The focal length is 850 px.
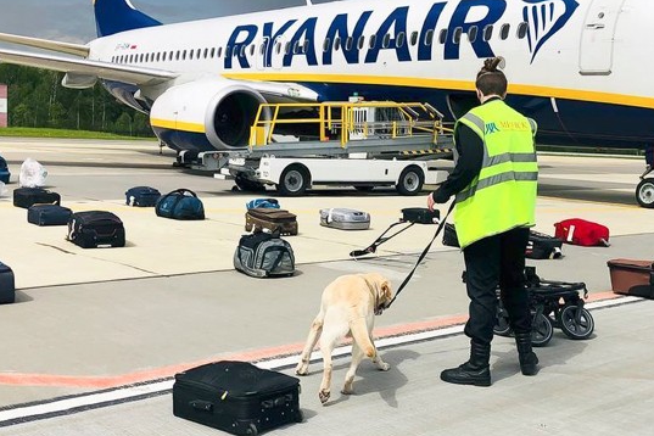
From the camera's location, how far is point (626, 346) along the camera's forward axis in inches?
232

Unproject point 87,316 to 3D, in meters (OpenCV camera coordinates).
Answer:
(-1.78, 0.73, 6.50)

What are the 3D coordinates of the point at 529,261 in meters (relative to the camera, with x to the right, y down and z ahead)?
(2.29, 0.49, 9.47)

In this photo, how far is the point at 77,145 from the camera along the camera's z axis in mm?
41280

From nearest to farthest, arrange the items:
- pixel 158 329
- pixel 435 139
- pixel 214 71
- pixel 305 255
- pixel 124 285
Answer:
pixel 158 329 < pixel 124 285 < pixel 305 255 < pixel 435 139 < pixel 214 71

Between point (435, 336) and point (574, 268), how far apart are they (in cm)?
354

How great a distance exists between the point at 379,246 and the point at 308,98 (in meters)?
10.7

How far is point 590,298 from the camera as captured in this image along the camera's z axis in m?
7.61

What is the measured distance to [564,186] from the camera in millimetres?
22028

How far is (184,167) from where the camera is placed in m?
25.7

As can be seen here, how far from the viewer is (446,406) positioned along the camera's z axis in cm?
461

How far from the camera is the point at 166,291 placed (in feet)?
24.5

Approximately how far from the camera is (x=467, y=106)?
17.8 metres

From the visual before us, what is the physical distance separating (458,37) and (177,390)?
14182mm

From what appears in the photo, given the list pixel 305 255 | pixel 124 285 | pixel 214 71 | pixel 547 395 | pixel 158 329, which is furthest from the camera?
pixel 214 71

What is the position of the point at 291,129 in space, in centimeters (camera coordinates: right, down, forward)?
(-85, -215, 2099)

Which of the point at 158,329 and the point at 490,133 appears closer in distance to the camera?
the point at 490,133

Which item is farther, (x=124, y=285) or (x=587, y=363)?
(x=124, y=285)

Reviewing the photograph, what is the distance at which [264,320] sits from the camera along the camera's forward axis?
21.4ft

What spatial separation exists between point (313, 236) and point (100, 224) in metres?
2.73

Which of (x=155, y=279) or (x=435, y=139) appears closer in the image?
(x=155, y=279)

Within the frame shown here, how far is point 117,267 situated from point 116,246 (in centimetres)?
128

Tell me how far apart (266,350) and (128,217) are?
24.1 ft
